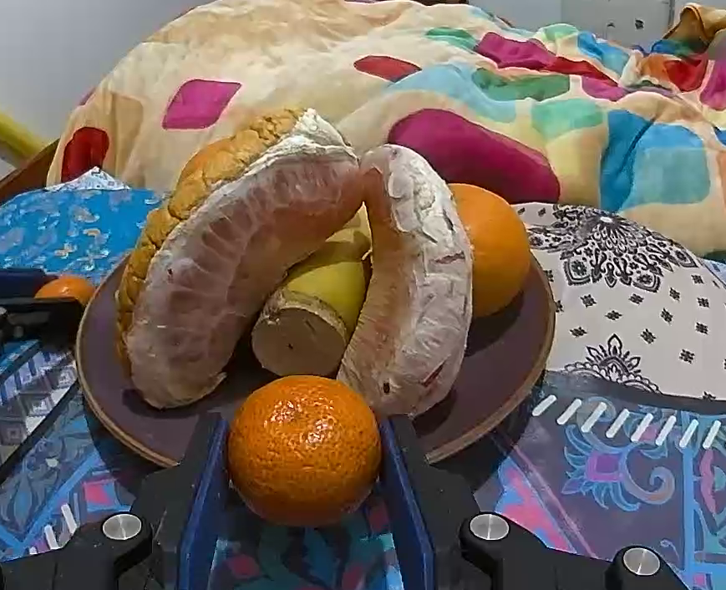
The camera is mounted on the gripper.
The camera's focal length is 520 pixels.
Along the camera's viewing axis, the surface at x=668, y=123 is 470 mm out.
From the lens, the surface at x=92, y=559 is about 62 mm away.
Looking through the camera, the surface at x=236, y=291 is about 165 mm away.
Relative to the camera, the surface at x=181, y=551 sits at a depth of 70 mm.
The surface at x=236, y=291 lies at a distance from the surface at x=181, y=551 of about 104 mm.
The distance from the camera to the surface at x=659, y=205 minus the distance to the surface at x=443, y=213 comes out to 254 mm.
